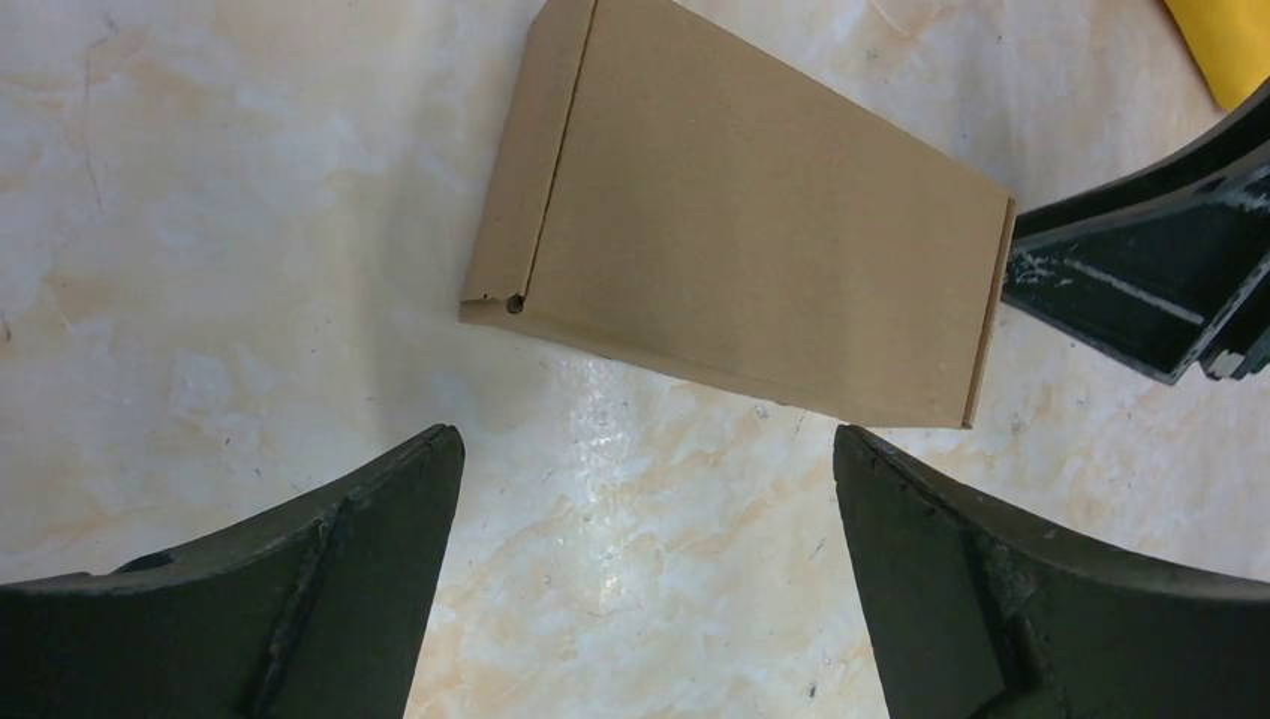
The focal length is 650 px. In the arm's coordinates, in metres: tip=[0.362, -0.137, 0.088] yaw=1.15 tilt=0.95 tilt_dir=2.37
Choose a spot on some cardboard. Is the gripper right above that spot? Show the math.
Cardboard: pixel (734, 238)
Going straight down, the gripper lands at: (549, 417)
Offset right in the image ~ 0.039 m
Offset up in the image ~ 0.053 m
Image right, in the arm's axes = (cos(yaw), sin(yaw)) = (cos(1.15), sin(1.15)) = (0.408, 0.913)
Image up, in the arm's axes = (-sin(yaw), cos(yaw)) = (-0.913, 0.408)
Move = offset right * image right + offset up * image up = 0.039 * (0.408, 0.913) + 0.053 * (-0.913, 0.408) = (-0.032, 0.057) m
New position = tip + move = (0.362, -0.137) + (-0.032, 0.057) = (0.330, -0.080) m
Distance to move = sqrt((-0.032)**2 + 0.057**2) = 0.065 m
Lined up (within 0.02 m)? 0.065 >= 0.02, so no
